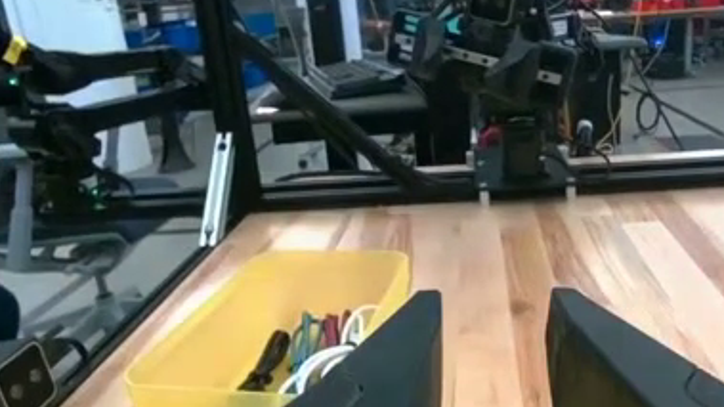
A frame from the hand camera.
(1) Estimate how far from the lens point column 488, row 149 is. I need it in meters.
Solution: Looks like 0.823 m.
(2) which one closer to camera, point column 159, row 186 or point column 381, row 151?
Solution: Point column 381, row 151 is closer.
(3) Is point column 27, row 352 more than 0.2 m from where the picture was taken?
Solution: Yes.
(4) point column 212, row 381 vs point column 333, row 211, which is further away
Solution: Point column 333, row 211 is farther.
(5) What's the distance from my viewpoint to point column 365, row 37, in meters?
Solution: 2.210 m.
